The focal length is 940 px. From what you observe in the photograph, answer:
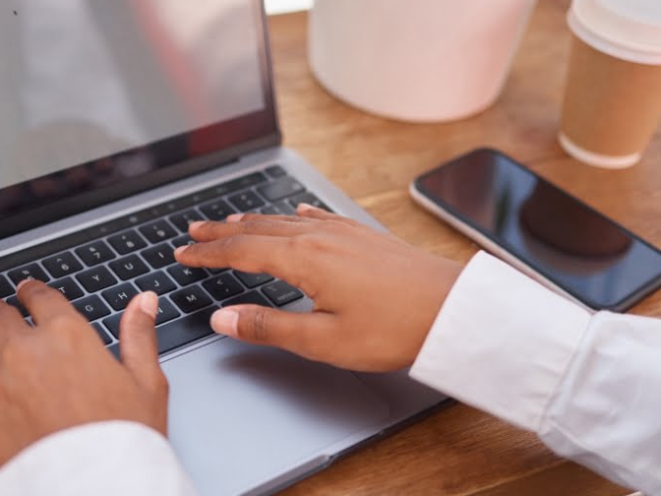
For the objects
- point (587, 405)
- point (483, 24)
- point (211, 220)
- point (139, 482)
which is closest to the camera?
point (139, 482)

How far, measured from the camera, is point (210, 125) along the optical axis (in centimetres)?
71

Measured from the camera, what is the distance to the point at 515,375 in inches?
21.9

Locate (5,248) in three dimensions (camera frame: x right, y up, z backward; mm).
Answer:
(-222, 0, -626)

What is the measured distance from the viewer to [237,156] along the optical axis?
0.73 metres

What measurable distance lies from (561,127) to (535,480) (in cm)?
38

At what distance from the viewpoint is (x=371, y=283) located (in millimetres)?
569

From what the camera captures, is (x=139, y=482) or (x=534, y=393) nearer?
(x=139, y=482)

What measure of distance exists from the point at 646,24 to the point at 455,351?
352mm

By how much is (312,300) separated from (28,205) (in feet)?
0.69

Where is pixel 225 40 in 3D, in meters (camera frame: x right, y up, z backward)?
(-0.08, 0.15, -0.70)

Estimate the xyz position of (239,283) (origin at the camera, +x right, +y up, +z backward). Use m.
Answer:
(-0.06, -0.02, -0.62)

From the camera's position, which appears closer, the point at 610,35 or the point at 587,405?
the point at 587,405

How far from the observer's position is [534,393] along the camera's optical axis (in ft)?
1.82

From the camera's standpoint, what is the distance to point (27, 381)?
0.49 m

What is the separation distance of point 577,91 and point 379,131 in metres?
0.17

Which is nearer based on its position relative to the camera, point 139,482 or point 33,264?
point 139,482

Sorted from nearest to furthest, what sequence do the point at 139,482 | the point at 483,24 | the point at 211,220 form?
the point at 139,482 → the point at 211,220 → the point at 483,24

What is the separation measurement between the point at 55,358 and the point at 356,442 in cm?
18

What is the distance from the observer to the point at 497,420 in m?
0.60

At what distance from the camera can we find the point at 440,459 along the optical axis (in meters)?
0.57

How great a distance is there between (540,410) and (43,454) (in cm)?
28

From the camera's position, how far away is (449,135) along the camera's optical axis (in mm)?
853
